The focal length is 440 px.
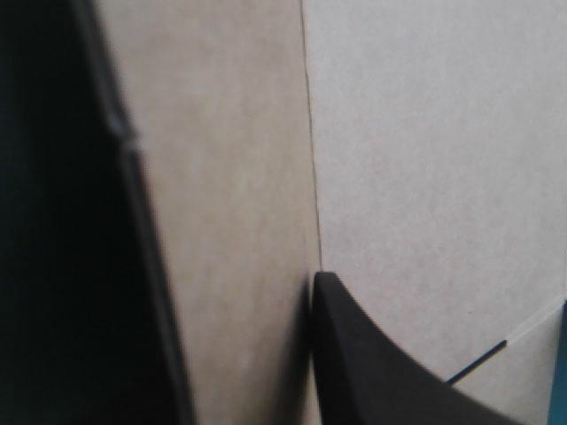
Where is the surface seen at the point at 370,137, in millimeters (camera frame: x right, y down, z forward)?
(32, -19, 155)

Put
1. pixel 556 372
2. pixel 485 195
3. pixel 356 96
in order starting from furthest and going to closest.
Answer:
pixel 556 372, pixel 485 195, pixel 356 96

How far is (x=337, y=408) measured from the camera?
81 mm

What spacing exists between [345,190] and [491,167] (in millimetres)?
89

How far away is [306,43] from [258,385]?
0.10 meters

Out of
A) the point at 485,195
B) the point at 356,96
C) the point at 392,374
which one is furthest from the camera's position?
the point at 485,195

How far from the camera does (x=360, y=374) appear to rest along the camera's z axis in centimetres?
7.1

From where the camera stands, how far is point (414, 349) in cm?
19.4

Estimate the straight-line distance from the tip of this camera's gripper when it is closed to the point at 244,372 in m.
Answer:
0.05

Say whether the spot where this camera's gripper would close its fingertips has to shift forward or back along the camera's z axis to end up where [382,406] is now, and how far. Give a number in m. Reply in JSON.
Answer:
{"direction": "back", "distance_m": 0.058}

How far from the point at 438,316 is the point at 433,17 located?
0.419ft

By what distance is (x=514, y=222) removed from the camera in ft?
0.73

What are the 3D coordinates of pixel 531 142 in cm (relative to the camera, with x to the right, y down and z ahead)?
(12.3, -2.4, 21.6)

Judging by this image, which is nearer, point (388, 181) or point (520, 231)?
point (388, 181)

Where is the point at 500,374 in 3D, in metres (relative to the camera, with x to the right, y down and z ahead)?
(0.122, 0.101, 0.245)

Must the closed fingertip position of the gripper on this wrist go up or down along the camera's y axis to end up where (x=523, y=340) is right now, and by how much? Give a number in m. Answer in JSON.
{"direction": "down", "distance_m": 0.054}

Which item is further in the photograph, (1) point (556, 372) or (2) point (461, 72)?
(1) point (556, 372)

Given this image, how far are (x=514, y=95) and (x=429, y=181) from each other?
64mm

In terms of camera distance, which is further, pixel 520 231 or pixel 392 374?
pixel 520 231

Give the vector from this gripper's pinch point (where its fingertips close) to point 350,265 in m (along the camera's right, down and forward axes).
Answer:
(0.024, -0.004, 0.041)

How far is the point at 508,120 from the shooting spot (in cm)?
20.2

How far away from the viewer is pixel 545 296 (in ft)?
0.85

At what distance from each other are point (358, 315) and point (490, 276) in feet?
0.51

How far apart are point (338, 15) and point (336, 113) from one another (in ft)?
0.10

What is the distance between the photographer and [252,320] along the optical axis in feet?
0.24

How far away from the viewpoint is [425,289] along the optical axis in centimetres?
19.1

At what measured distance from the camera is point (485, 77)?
0.18m
